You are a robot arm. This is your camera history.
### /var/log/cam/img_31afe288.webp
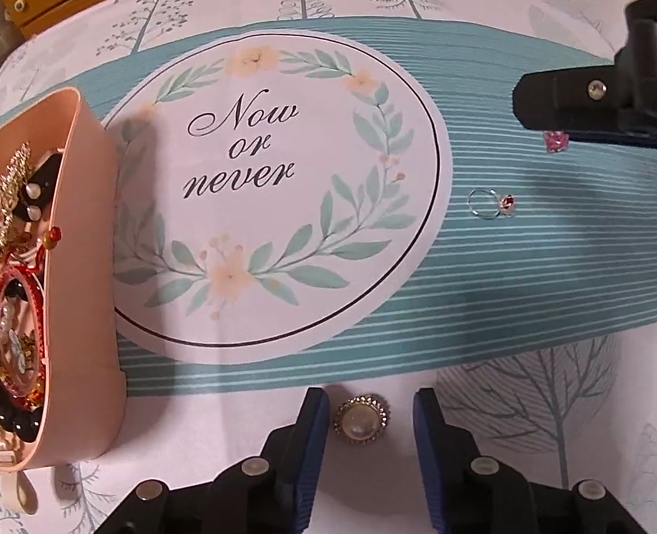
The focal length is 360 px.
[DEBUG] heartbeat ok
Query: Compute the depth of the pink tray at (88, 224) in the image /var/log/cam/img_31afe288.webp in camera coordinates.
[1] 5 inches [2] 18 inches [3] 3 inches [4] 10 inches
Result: [1] 5 inches
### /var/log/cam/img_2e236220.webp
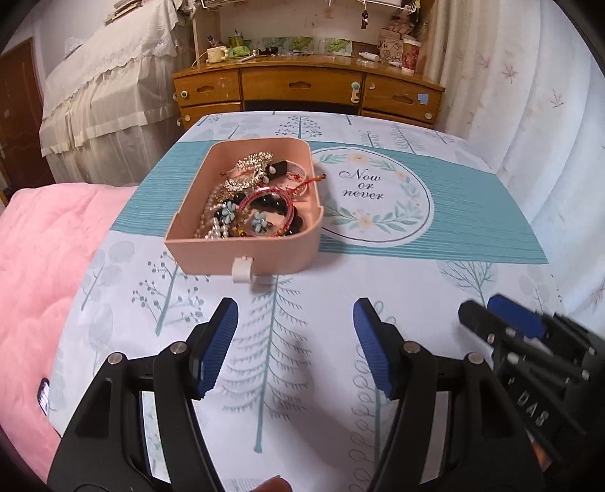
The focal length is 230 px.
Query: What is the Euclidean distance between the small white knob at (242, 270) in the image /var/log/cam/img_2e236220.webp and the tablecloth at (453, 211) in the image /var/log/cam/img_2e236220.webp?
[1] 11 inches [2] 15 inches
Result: [1] 11 inches
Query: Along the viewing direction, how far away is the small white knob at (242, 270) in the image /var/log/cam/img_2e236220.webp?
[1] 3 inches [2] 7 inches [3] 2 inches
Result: [2] 7 inches
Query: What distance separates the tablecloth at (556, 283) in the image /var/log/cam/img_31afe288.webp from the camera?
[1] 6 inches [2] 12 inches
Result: [1] 6 inches
